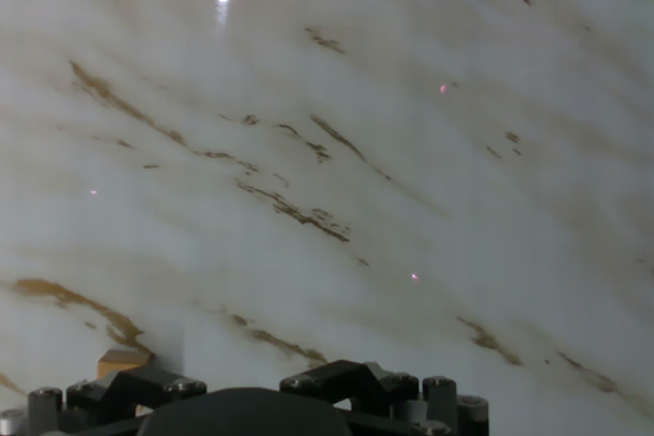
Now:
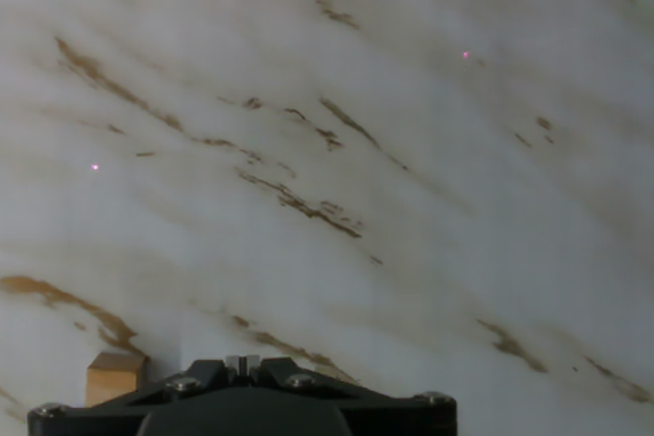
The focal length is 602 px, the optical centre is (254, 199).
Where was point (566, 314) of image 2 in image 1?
[537, 312]
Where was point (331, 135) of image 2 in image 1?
[320, 148]
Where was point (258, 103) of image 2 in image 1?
[255, 120]
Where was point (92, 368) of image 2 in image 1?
[102, 362]
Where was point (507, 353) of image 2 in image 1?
[485, 348]
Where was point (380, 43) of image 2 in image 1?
[364, 66]
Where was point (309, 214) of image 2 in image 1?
[302, 221]
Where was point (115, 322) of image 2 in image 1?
[123, 322]
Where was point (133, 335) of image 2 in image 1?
[139, 333]
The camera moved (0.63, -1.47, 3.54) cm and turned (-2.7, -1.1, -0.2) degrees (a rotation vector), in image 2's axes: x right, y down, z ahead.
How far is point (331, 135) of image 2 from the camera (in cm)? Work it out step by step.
Match in image 1: (320, 148)
Lens distortion: small
With the camera's turn undone = (320, 148) rotated by (2.7, 1.1, 0.2) degrees = (332, 119)
Disparity in y = 119 - 135 = -16 px
Pixels from centre = 119 - 199 = -80 px
Depth = (focal length * move down - pixels from centre * move ahead) / disparity = (602 * (-1.47) - (-80) * 3.54) / (-16) = (-884.94 - (-283.2)) / (-16) = -601.74 / (-16) = 37.6 cm
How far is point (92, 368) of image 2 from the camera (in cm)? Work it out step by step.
Match in image 1: (102, 362)
Lens distortion: small
With the camera's turn undone = (102, 362) rotated by (2.7, 1.1, 0.2) degrees = (115, 331)
Disparity in y = 331 - 368 = -37 px
Pixels from centre = 331 - 199 = 132 px
Depth = (focal length * move down - pixels from centre * move ahead) / disparity = (602 * (-1.47) - 132 * 3.54) / (-37) = (-884.94 - 467.28) / (-37) = -1352.22 / (-37) = 36.5 cm
